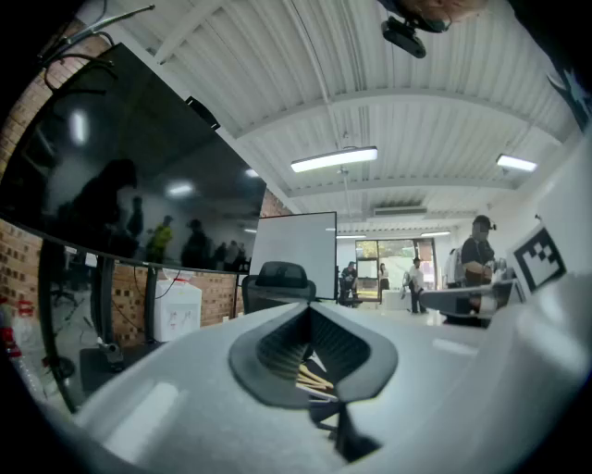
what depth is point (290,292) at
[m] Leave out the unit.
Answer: 0.863
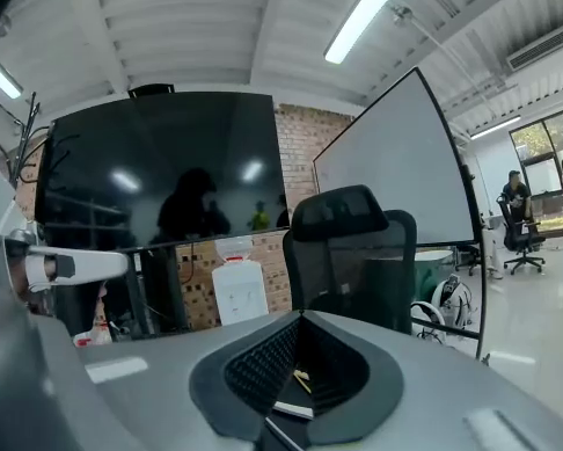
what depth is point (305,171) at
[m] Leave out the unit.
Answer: 1.593
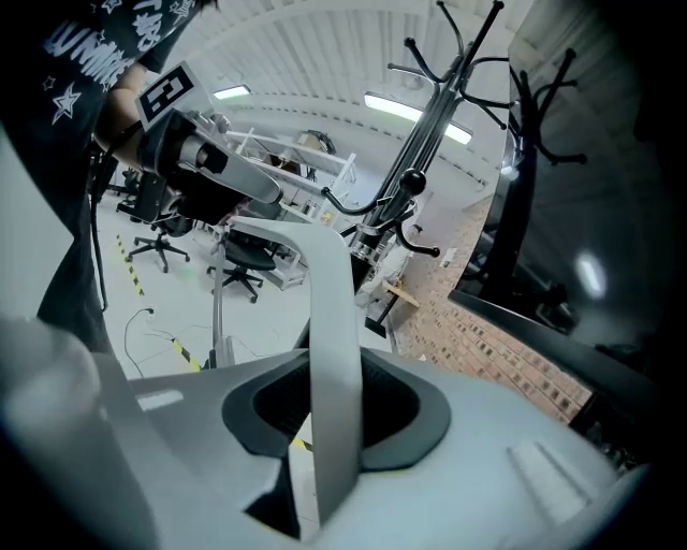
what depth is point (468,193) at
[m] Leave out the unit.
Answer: 1.928
